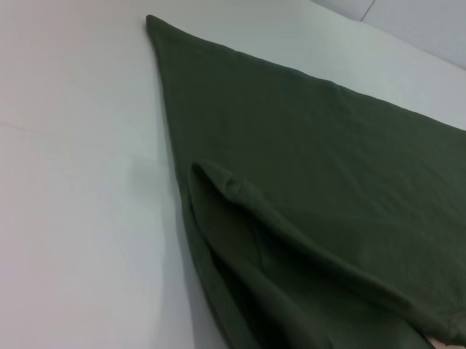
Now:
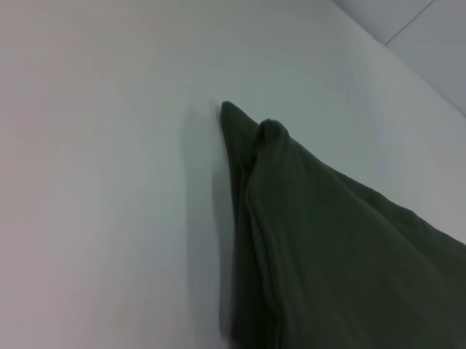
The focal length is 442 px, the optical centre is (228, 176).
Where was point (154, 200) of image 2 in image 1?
[84, 321]
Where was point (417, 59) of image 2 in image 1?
[400, 28]
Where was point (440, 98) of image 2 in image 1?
[435, 60]
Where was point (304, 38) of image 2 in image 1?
[264, 48]
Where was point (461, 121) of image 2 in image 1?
[463, 78]
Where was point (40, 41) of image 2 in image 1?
out of view
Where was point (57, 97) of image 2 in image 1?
out of view
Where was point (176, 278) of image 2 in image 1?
out of view
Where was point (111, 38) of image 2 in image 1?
[22, 132]
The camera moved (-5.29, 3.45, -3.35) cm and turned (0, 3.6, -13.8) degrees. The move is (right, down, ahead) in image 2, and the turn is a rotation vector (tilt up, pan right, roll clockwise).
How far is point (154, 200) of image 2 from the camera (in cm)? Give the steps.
In image 1: (84, 321)
Lens distortion: small
Without the rotation = (84, 321) rotated by (0, -3.6, 13.8) degrees = (21, 282)
Disparity in x = 21 - 154 = -133 px
Pixels from centre = 21 - 228 = -207 px
Depth = (focal length * move right - pixels from centre * move ahead) / disparity = (442 * (-5.29) - (-207) * (-3.35)) / (-133) = (-2338.18 - 693.45) / (-133) = -3031.63 / (-133) = 22.8 cm
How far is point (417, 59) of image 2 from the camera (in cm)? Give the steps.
In image 1: (400, 28)
Lens distortion: small
Without the rotation = (400, 28) rotated by (0, -3.6, 13.8) degrees = (398, 73)
Disparity in x = 398 - 417 = -19 px
Pixels from centre = 398 - 228 = 170 px
Depth = (focal length * move right - pixels from centre * move ahead) / disparity = (442 * (-5.29) - 170 * (-3.35)) / (-19) = (-2338.18 - (-569.5)) / (-19) = -1768.68 / (-19) = 93.1 cm
